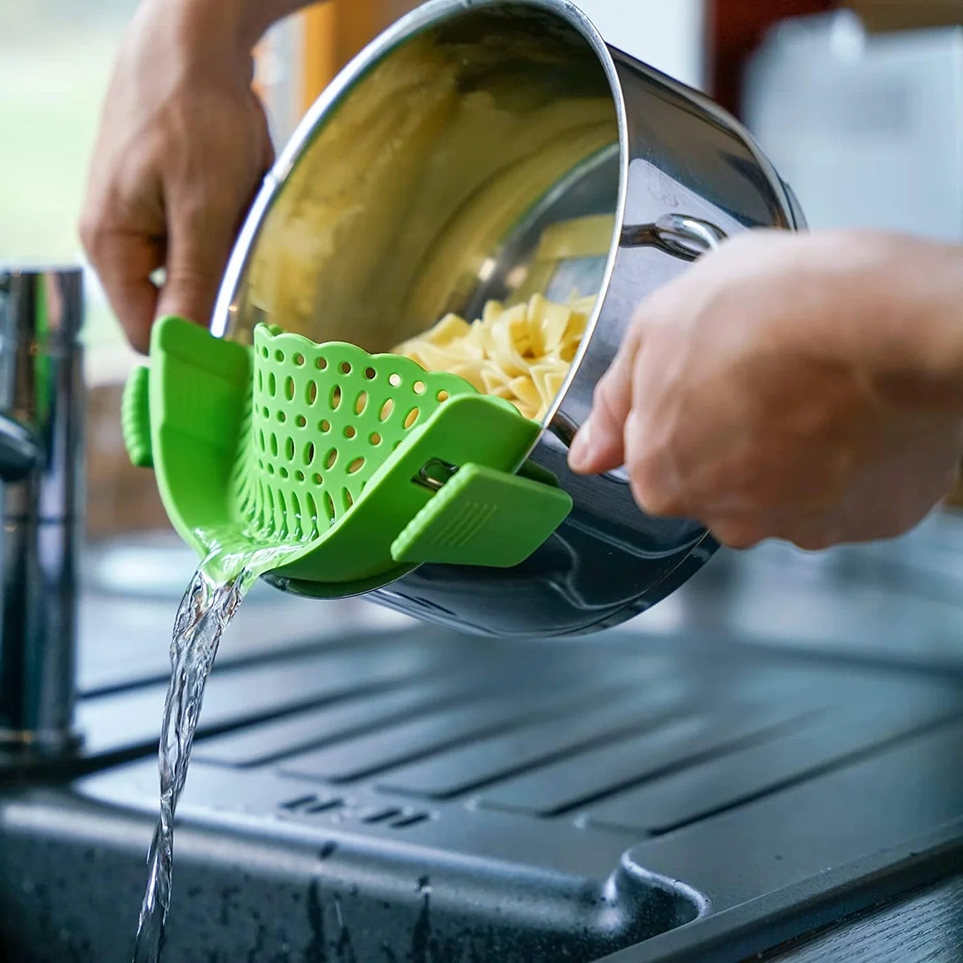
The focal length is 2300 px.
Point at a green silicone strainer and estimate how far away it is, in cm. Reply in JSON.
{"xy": [330, 460], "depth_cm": 97.0}
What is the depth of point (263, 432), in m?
1.004
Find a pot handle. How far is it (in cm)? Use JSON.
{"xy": [675, 236], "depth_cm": 96.5}
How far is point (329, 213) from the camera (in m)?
1.193
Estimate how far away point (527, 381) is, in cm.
103.4
